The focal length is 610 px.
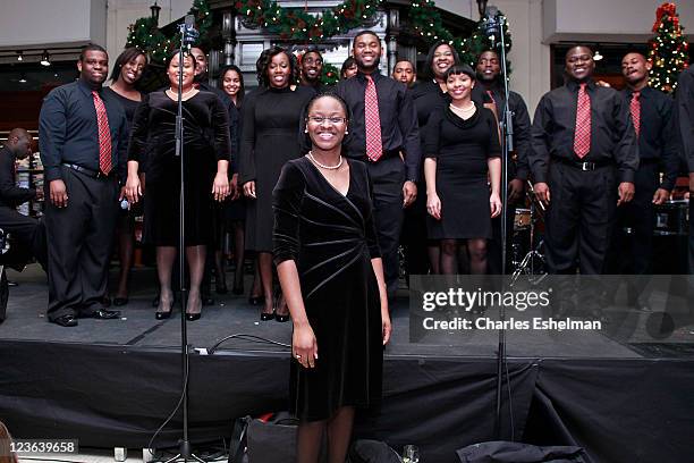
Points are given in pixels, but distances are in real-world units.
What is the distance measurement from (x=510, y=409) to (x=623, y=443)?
50cm

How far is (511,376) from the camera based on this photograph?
2660 mm

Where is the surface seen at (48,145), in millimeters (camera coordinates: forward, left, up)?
(3383, 1654, 474)

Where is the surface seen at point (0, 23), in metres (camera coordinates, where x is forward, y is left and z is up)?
(9.12, 5.17, 3.10)

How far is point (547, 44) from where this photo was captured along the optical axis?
920 centimetres

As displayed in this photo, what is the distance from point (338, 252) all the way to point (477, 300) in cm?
181

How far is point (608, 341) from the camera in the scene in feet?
9.91

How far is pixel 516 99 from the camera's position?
430 cm

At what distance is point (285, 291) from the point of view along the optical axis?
6.68 feet

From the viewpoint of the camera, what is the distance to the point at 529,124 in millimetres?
4215

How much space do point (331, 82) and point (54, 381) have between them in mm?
4657

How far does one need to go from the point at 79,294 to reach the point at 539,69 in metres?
7.73

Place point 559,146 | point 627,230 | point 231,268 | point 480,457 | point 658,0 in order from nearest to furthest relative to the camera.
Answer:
point 480,457, point 559,146, point 627,230, point 231,268, point 658,0

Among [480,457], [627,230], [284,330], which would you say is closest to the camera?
[480,457]

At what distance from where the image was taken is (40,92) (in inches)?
412

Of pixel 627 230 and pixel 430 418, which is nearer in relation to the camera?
pixel 430 418

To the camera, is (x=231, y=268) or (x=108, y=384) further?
(x=231, y=268)

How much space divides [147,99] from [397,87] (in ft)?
4.64

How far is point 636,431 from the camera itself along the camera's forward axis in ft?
8.75

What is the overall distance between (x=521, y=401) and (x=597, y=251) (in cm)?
135

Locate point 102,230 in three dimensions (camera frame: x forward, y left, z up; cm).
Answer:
(361, 144, 0)

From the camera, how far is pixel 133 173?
348 cm
